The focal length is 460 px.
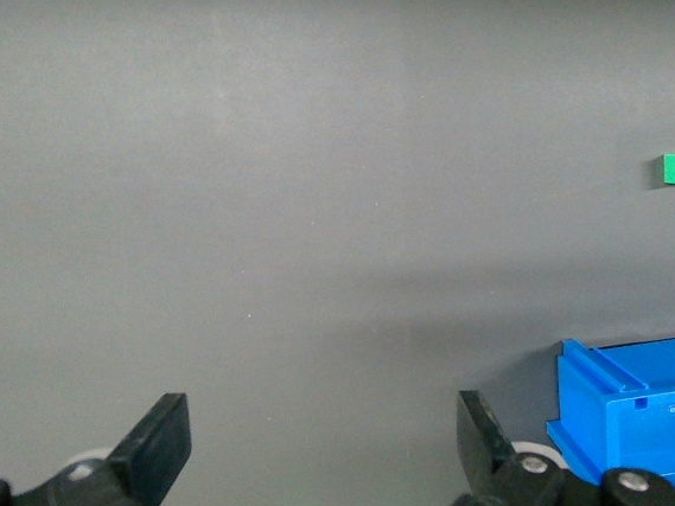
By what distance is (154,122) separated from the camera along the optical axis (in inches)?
21.03

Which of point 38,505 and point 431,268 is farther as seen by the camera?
point 431,268

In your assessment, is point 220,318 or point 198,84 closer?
point 198,84

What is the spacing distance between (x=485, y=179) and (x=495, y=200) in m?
0.029

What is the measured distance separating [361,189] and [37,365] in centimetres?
46.8

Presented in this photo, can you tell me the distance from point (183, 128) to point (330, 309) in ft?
0.911

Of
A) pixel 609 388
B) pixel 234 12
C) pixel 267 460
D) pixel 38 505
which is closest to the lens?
pixel 38 505

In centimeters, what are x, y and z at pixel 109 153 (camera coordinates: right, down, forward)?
(-26.5, -11.6, 54.1)

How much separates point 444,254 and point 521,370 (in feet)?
0.627

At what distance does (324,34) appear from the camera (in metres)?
0.514

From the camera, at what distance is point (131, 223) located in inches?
21.98

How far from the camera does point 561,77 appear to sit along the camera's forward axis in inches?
20.53

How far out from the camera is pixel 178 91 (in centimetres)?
52.7

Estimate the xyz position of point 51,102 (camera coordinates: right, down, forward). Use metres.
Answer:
(-0.326, -0.172, 0.530)

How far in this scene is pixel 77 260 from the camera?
568mm

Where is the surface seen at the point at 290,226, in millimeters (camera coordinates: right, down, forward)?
(-57, -32, 558)

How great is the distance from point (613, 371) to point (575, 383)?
0.164 feet

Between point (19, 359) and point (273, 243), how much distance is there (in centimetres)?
35.9

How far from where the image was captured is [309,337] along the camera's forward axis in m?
0.587

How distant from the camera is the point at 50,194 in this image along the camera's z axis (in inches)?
21.72

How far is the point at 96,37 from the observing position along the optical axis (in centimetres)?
51.6

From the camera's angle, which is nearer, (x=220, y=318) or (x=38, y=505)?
(x=38, y=505)

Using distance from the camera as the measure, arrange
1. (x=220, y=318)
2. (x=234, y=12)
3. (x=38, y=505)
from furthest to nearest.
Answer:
(x=220, y=318) > (x=234, y=12) > (x=38, y=505)
